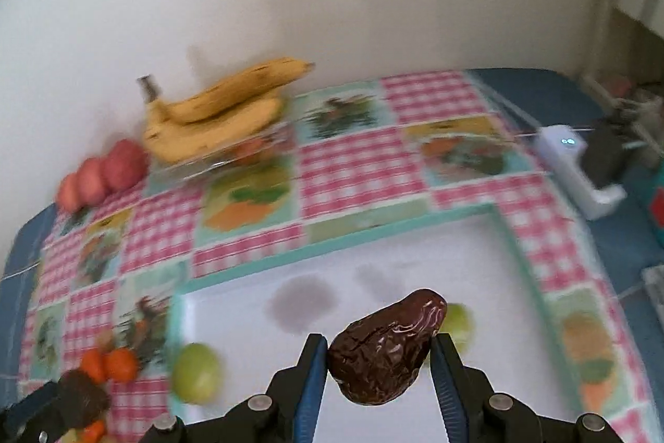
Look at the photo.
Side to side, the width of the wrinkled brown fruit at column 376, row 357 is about 3.0 centimetres.
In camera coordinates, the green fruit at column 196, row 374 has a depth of 20.2 centimetres.
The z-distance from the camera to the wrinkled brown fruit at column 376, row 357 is 10.8 centimetres.
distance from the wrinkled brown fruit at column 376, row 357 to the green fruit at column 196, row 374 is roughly 17.2 centimetres
